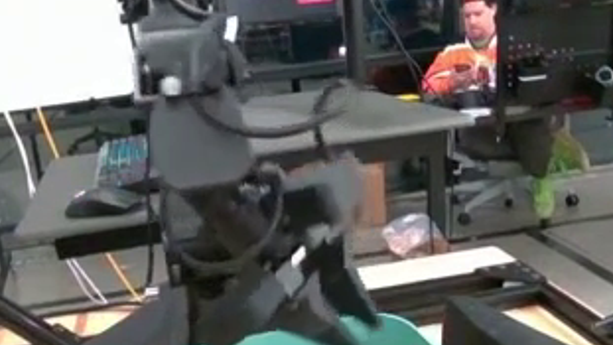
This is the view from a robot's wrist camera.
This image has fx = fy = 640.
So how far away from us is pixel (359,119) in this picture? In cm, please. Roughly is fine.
121
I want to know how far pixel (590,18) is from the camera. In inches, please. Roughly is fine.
92
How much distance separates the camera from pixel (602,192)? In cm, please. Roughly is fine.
361
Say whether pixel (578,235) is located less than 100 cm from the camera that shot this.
No.
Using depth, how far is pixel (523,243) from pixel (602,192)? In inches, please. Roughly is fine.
31
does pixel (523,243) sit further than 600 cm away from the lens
No.
